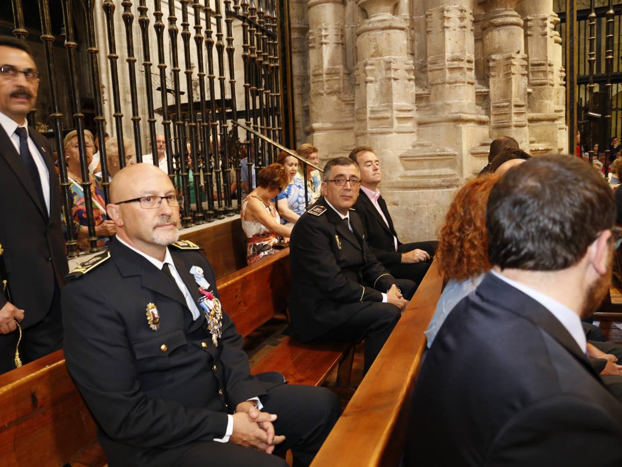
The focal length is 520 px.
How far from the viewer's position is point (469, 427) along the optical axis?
92 cm

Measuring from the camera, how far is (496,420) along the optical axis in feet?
2.82

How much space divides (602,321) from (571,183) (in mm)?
3681

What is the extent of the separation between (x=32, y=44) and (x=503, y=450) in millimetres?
11625

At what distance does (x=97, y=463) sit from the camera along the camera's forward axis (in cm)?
186

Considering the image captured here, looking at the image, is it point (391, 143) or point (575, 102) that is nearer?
point (391, 143)

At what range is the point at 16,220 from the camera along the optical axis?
2.01m

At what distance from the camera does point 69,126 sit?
1018cm

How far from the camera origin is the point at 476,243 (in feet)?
5.55

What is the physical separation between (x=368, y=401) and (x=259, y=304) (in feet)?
5.56

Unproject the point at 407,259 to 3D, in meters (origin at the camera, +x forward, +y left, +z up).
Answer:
(4.02, -0.75, -0.20)

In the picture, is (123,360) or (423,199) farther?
(423,199)

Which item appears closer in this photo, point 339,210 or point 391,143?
point 339,210

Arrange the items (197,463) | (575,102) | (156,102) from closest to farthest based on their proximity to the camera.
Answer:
(197,463), (575,102), (156,102)

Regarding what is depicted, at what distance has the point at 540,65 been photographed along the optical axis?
6.21 m

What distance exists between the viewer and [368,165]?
13.4 ft

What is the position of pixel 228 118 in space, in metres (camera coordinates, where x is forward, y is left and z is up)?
(7.84, 1.25, 1.75)

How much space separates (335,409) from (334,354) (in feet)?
2.39

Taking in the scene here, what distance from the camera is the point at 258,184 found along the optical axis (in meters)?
3.98

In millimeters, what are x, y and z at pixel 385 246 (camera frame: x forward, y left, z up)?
(4113, -591, -105)

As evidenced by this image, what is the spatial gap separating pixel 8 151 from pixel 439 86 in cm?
397

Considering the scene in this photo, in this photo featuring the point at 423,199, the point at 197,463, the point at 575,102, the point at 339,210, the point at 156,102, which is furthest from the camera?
the point at 156,102

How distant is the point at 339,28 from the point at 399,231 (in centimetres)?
219
